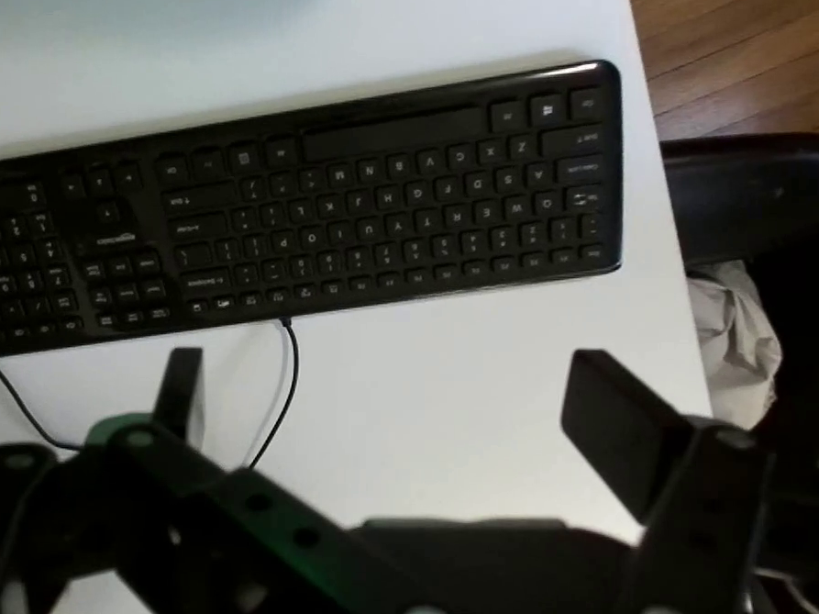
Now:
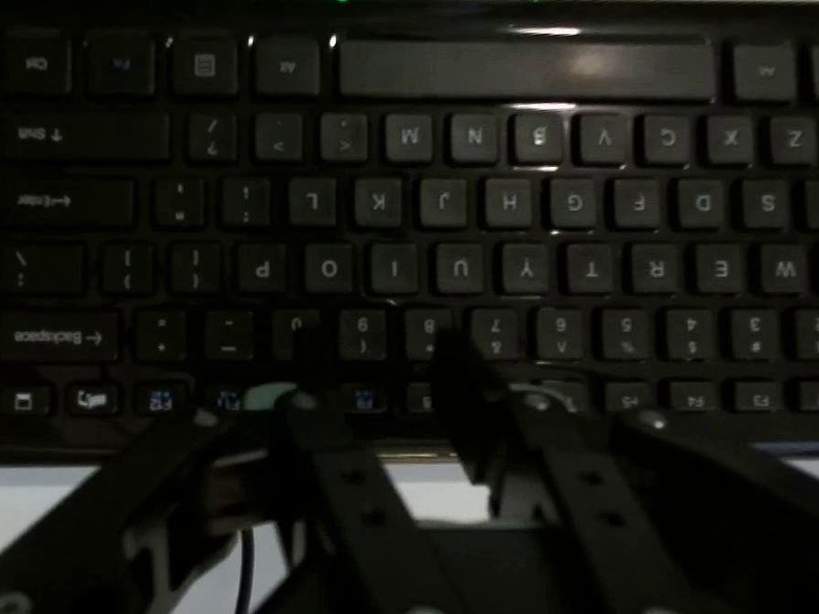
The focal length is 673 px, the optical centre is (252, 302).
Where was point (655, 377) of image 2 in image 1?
[458, 262]
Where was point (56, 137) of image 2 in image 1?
[187, 201]
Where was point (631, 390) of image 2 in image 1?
[447, 269]
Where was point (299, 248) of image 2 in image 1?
[298, 231]
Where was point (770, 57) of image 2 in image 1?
[510, 108]
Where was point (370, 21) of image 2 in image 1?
[315, 124]
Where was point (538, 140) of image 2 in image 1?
[399, 167]
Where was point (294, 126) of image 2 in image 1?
[288, 178]
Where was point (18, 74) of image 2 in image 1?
[165, 176]
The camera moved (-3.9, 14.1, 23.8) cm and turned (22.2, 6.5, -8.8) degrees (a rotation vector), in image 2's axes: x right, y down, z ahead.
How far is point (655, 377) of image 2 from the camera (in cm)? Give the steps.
Match in image 1: (458, 262)
Lens distortion: small
With the camera's turn undone = (458, 262) rotated by (-22.2, -6.5, 8.8) degrees = (370, 556)
Shift in x = 370 - 655 = -285 px
Pixels from centre = 370 - 252 = 118 px
Depth = (focal length * move right - pixels from centre * move ahead) / shift = (673 * (-3.9) - 118 * 23.8) / (-285) = (-2624.7 - 2808.4) / (-285) = -5433.1 / (-285) = 19.1 cm
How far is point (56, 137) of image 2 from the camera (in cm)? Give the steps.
Match in image 1: (187, 201)
Lens distortion: small
With the camera's turn undone = (187, 201) rotated by (-22.2, -6.5, 8.8) degrees = (103, 450)
Shift in y = 450 - 137 = 313 px
Pixels from centre = 450 - 302 = 148 px
Depth = (focal length * move down - pixels from centre * move ahead) / shift = (673 * 14.1 - 148 * 23.8) / 313 = (9489.3 - 3522.4) / 313 = 5966.9 / 313 = 19.1 cm
